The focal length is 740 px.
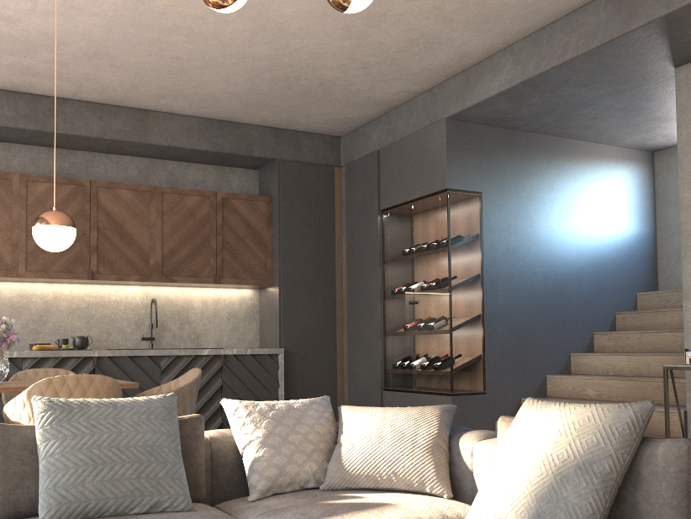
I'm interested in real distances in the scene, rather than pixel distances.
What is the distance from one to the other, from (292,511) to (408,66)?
13.1ft

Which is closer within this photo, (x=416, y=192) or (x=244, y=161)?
(x=416, y=192)

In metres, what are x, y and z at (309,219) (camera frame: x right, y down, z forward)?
(-0.35, -0.38, 7.21)

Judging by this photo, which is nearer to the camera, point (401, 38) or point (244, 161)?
point (401, 38)

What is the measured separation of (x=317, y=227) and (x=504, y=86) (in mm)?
2503

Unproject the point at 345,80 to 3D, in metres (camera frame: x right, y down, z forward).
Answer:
(0.00, -1.41, 5.97)

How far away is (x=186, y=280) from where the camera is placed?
671cm

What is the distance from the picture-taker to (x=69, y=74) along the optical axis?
5.74 metres

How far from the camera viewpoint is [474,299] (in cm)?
593

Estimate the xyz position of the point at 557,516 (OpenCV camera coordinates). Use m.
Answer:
(0.58, 0.70, 2.00)

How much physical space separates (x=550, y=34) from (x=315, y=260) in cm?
310

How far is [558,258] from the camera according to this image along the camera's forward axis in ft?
21.0

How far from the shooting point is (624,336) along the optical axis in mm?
6231

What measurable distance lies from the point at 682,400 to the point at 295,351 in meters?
3.37

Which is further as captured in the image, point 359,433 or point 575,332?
point 575,332

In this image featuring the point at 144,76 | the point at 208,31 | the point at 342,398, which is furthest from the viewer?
the point at 342,398

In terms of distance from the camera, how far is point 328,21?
4.92 metres

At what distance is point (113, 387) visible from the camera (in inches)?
139

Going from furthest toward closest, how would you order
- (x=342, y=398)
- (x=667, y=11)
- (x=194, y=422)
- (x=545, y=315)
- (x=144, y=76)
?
(x=342, y=398) > (x=545, y=315) > (x=144, y=76) > (x=667, y=11) > (x=194, y=422)

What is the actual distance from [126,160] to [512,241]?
3575 millimetres

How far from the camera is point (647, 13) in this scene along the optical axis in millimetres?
4331

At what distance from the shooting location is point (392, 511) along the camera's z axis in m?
2.54

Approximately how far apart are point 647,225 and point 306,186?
322cm
